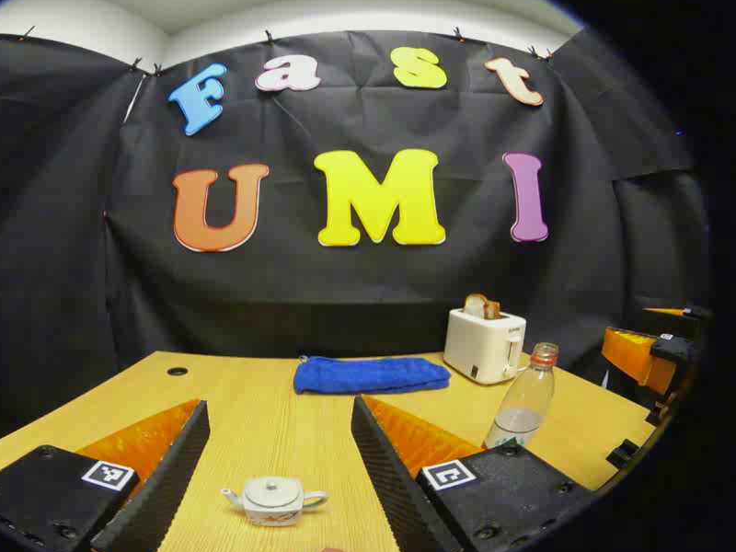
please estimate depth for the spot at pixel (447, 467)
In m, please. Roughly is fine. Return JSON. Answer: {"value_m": 0.07}
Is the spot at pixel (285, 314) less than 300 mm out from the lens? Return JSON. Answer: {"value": false}
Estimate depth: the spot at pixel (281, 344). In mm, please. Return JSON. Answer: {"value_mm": 722}
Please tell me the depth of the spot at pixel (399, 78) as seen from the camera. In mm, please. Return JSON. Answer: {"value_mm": 772}
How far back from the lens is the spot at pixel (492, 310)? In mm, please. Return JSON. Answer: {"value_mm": 618}
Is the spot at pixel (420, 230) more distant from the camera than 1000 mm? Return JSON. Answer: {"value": false}
